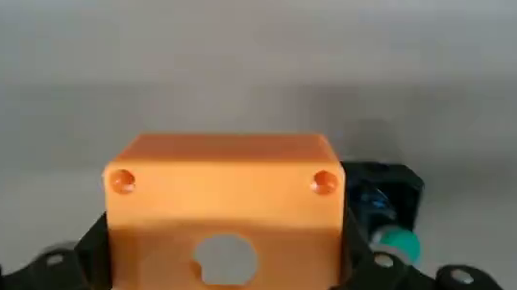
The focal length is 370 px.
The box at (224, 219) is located 4.0cm from the end effector's fingertips.
